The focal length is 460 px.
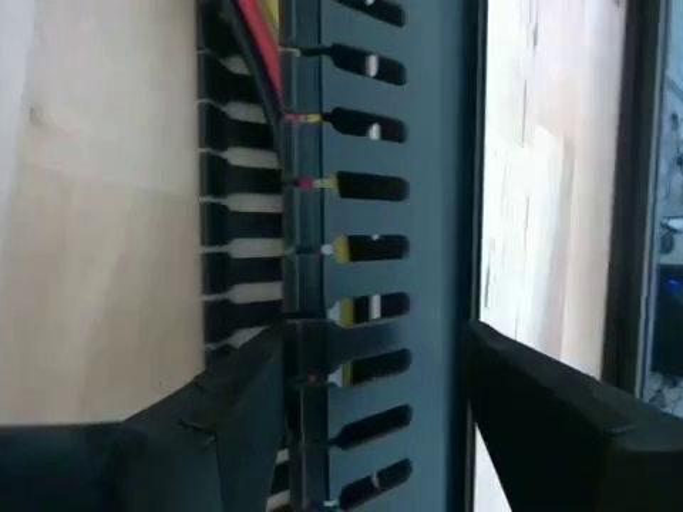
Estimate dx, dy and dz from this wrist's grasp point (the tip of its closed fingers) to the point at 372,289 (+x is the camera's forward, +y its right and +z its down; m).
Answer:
(0.009, 0.000, -0.011)

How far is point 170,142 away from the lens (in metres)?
0.127

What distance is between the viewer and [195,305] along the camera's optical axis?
13.2cm

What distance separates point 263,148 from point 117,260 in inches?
2.11

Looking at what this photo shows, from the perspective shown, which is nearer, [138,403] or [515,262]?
[138,403]

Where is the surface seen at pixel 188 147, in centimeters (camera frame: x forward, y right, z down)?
(13.0, -4.4, -3.1)

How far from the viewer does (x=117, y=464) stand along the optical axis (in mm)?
36

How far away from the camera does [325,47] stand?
10.6cm

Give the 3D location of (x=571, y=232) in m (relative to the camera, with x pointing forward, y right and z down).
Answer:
(0.264, 0.130, -0.013)

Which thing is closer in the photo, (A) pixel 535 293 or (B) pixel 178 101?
(B) pixel 178 101

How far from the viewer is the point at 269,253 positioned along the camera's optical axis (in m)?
0.143

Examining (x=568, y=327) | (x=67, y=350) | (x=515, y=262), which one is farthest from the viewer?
(x=568, y=327)

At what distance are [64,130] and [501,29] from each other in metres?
0.198

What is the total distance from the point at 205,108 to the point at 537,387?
0.110 m

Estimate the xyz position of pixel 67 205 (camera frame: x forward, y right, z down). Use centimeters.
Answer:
(11.2, -6.8, -1.3)

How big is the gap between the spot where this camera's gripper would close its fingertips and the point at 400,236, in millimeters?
31

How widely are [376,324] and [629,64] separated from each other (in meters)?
0.298

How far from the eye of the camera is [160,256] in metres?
0.125

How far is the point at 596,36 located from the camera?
280 millimetres

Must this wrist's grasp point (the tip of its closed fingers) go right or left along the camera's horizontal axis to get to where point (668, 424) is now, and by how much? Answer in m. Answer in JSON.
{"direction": "right", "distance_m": 0.036}

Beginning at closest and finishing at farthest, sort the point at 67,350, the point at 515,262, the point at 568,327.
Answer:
the point at 67,350, the point at 515,262, the point at 568,327

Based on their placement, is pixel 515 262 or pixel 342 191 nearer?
pixel 342 191

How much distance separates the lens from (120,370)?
0.392 feet

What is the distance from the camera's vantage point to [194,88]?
0.430ft

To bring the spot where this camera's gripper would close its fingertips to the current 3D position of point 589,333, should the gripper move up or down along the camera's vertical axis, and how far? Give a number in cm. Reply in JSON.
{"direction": "down", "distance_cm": 2.7}

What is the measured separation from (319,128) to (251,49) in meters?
0.038

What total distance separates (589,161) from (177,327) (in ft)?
0.838
